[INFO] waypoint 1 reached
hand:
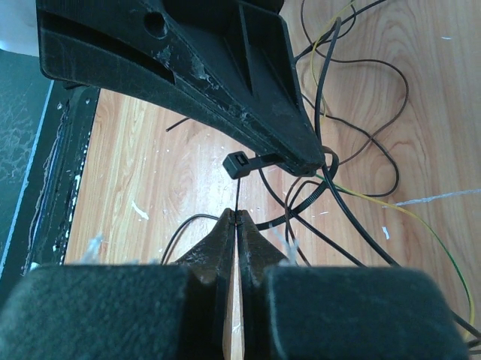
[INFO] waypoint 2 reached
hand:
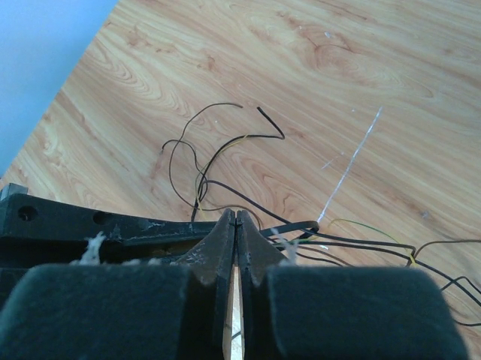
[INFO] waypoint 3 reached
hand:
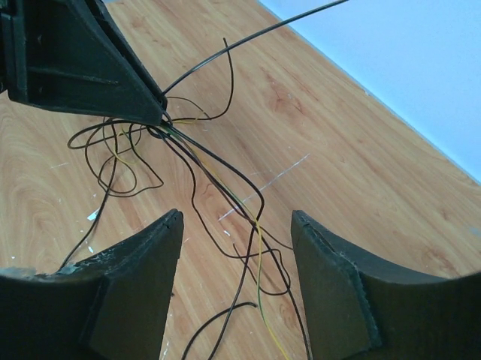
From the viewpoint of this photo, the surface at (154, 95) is 7.9 inches away.
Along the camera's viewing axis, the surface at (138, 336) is 3.3 inches out.
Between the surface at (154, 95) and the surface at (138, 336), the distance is 6.2 inches.
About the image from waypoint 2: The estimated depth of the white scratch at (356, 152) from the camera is 13.1 inches.
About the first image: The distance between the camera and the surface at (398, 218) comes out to 8.4 inches.
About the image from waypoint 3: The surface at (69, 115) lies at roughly 16.9 inches from the camera.
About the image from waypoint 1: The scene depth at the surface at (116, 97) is 15.7 inches.
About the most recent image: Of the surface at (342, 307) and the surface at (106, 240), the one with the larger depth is the surface at (106, 240).
